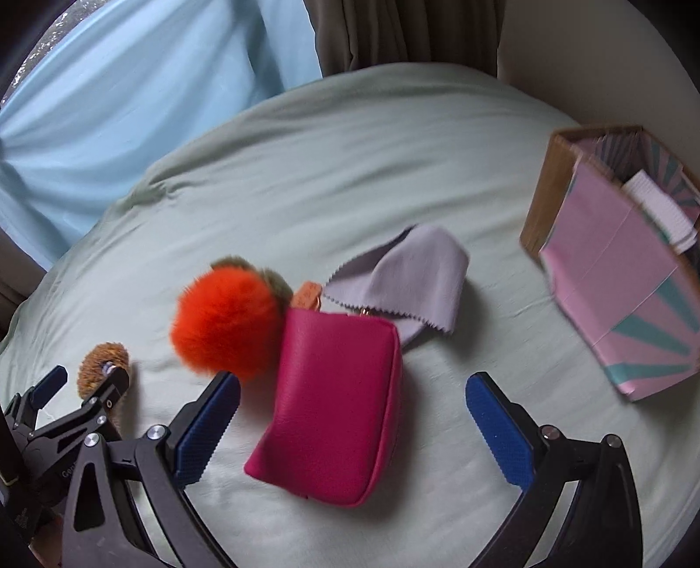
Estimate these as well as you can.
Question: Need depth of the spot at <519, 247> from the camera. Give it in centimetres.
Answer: 18.4

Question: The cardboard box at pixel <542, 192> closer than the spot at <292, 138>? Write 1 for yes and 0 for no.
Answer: 1

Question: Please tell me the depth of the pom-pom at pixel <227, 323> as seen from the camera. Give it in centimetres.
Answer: 13.1

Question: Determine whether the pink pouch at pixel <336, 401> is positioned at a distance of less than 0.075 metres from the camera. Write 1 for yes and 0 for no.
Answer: 0

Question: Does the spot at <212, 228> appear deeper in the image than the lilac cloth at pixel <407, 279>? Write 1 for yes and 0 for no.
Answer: 1

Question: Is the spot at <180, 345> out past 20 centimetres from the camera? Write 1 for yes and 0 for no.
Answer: 0

